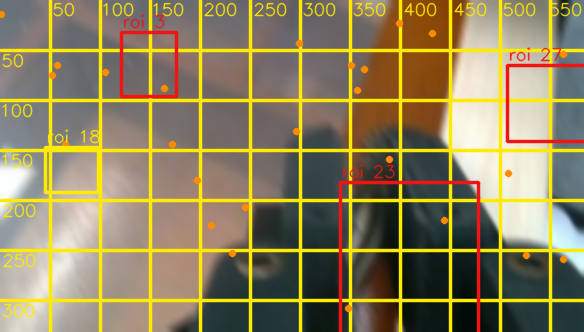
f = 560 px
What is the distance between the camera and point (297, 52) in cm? Roughly 18.0 cm
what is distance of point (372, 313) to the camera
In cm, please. Roughly 9.6 cm
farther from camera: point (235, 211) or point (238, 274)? Point (235, 211)
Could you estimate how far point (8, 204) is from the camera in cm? Roughly 13.7 cm
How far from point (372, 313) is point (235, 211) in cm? Roughly 5.5 cm
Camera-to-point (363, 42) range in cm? Roughly 18.3 cm
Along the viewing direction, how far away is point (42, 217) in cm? Roughly 13.6 cm
